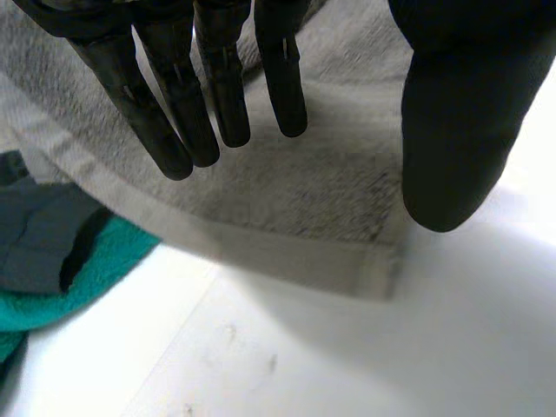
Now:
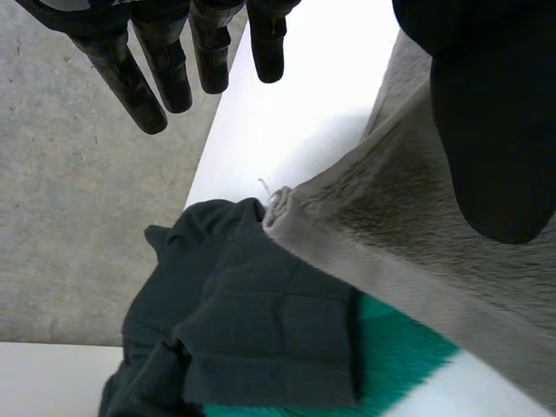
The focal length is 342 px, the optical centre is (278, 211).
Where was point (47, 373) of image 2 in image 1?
out of view
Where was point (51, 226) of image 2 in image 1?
out of view
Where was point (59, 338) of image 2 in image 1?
out of view
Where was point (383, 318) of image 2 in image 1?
[109, 232]
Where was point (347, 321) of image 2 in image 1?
[81, 230]
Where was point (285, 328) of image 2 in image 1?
[28, 228]
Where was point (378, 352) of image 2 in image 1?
[95, 254]
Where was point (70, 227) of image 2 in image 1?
out of view
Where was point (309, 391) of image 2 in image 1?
[26, 274]
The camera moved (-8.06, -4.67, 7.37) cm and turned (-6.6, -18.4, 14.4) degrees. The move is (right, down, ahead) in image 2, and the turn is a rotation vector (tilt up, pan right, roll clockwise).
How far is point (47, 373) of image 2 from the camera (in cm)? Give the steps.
Same point in image 1: out of view, so can't triangulate
Depth ≈ 47.2 cm
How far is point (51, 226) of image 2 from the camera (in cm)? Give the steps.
Same point in image 1: out of view, so can't triangulate
Depth ≈ 48.5 cm
